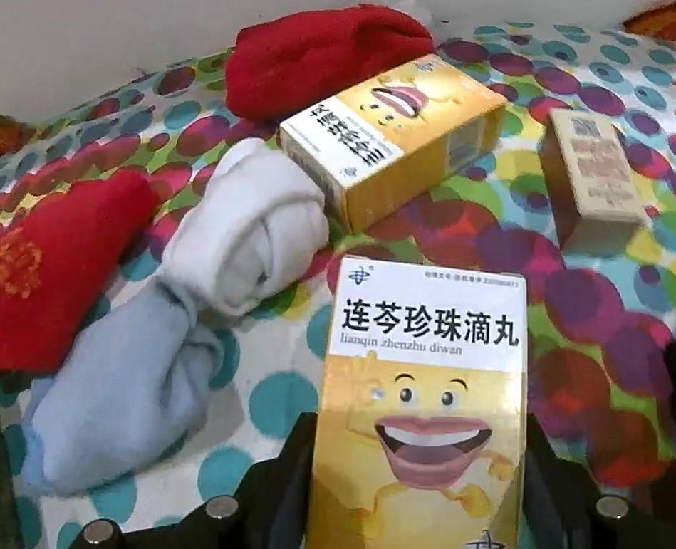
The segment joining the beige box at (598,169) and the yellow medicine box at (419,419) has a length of 12 cm.
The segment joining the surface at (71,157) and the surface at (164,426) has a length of 21 cm.
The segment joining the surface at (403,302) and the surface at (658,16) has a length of 33 cm.
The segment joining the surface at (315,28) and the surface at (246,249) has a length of 11 cm.
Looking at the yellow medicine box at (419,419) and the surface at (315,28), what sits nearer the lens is the yellow medicine box at (419,419).
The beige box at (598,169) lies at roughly 14 cm from the camera.
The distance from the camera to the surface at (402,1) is 22 cm.
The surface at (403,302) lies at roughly 11 cm from the camera.
